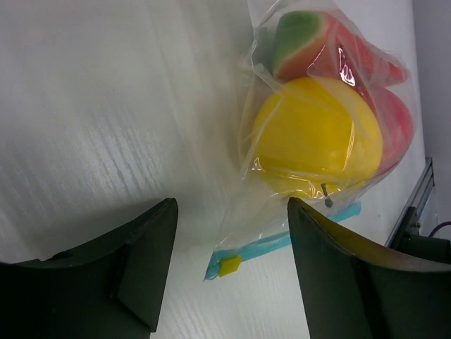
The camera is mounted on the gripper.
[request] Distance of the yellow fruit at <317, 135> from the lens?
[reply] It's about 14.0cm away.
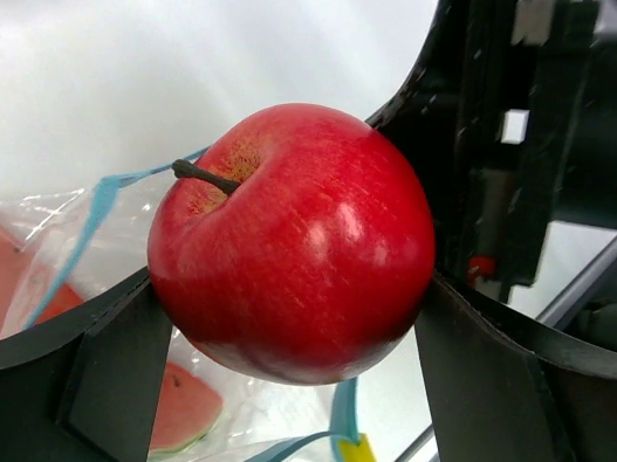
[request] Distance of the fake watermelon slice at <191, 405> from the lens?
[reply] It's about 22.8cm away.
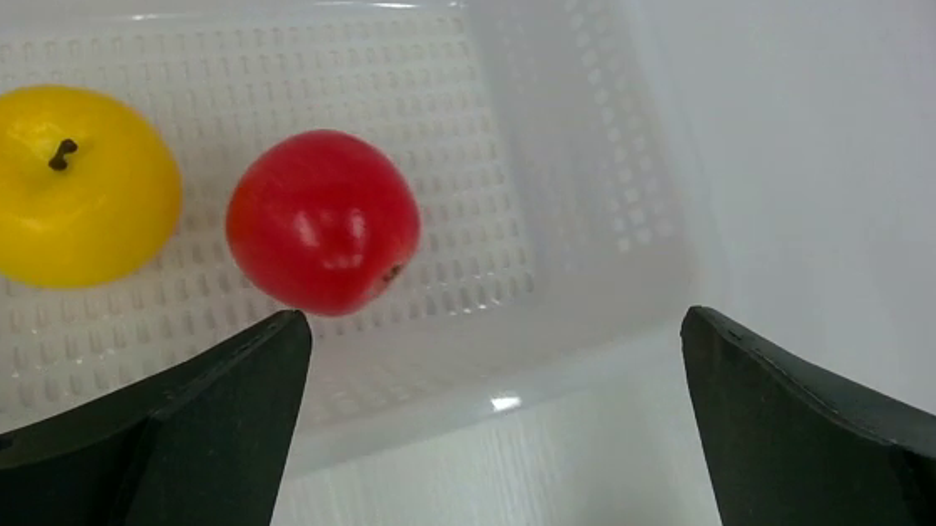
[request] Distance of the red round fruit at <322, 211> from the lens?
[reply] It's about 24.7cm away.
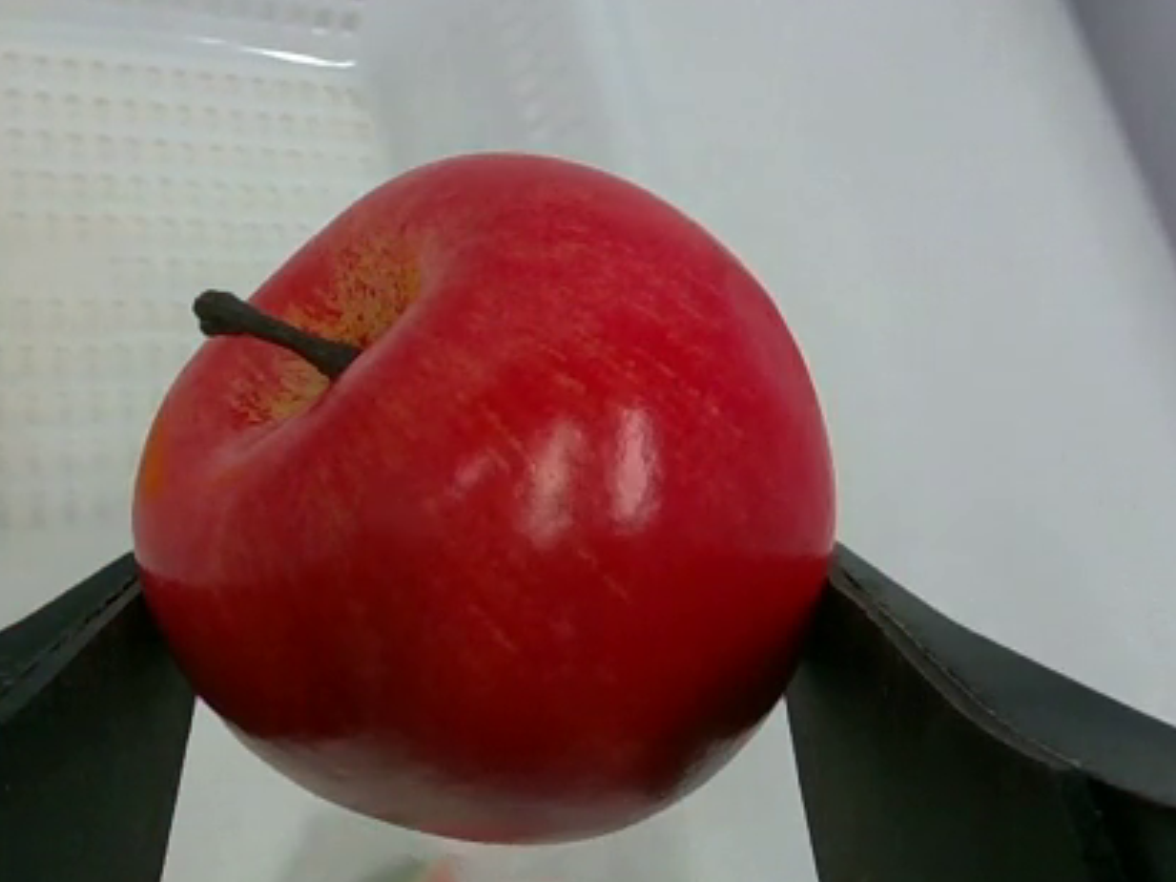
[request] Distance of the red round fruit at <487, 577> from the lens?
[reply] It's about 9.6cm away.
